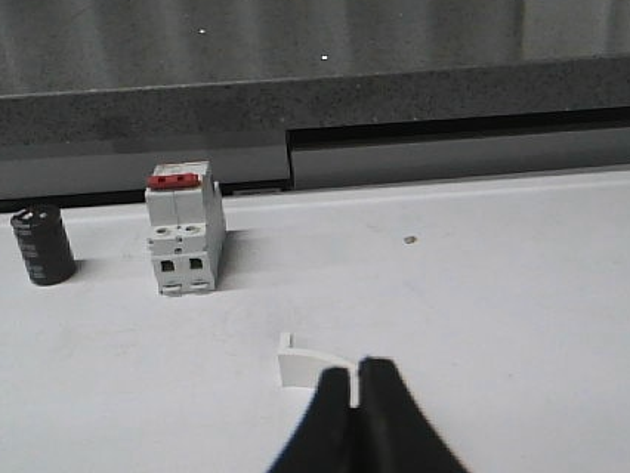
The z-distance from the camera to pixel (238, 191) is 23.0 in.
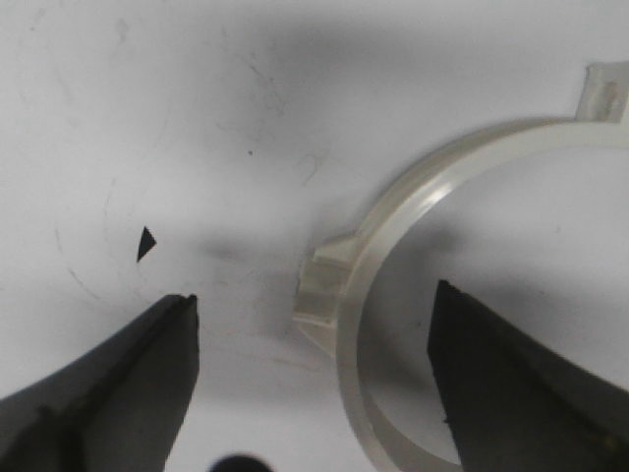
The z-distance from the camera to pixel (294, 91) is 5.3 in.
